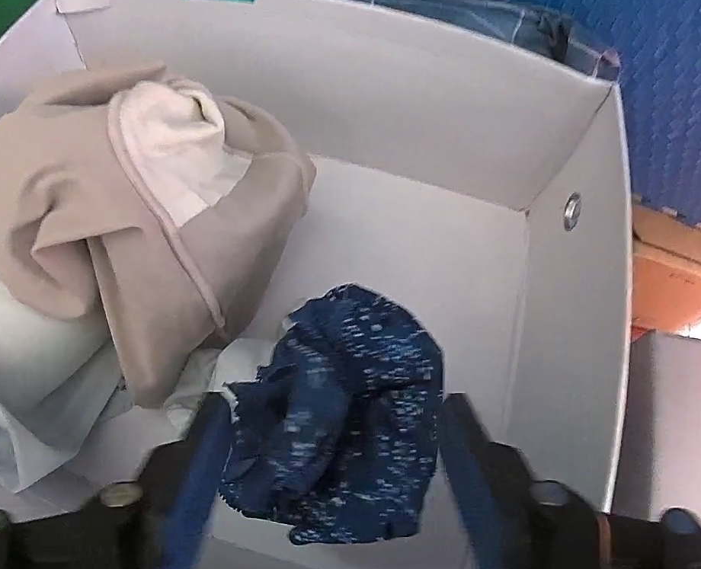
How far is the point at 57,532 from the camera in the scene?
0.063 meters

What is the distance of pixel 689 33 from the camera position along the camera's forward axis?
1.078 ft

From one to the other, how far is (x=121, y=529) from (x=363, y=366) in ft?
0.266

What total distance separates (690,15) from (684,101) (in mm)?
123

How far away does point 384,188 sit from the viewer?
0.269 meters

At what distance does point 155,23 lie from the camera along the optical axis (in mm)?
229

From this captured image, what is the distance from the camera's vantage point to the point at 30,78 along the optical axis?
215 millimetres

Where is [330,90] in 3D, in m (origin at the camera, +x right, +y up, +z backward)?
(-0.011, 0.108, -0.244)

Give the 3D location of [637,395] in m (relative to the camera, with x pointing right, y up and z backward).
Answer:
(0.198, -0.076, -0.272)

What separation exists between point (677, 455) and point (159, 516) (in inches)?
12.44

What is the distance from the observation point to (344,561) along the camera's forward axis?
18.8 cm

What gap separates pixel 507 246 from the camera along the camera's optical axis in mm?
258

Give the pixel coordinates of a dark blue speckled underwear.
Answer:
(350,419)

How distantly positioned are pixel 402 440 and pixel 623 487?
23.6 cm

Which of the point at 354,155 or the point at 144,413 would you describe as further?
the point at 354,155

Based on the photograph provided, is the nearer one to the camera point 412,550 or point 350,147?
point 412,550

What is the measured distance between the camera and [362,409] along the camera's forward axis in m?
0.129

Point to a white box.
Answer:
(413, 101)

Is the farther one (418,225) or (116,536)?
(418,225)

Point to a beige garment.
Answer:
(152, 237)
